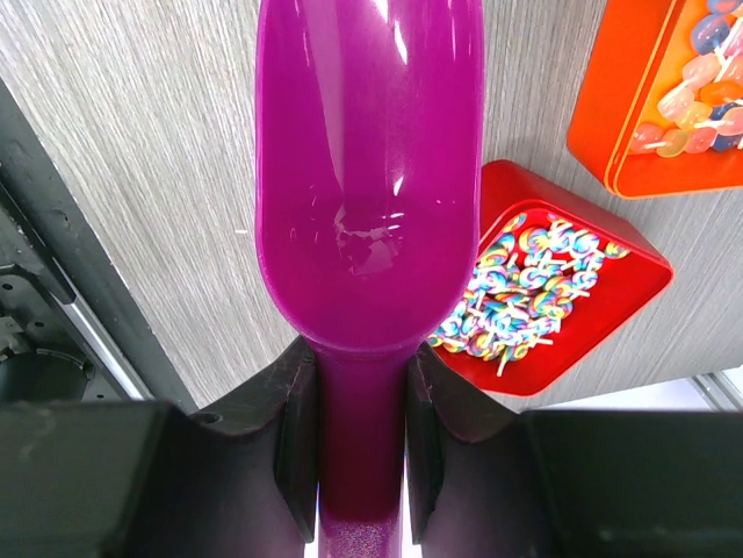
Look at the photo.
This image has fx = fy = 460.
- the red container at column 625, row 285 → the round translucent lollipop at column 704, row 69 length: 178 millimetres
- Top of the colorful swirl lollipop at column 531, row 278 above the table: 15 millimetres
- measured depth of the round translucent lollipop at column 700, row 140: 334 millimetres
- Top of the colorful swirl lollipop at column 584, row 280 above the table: 16 millimetres
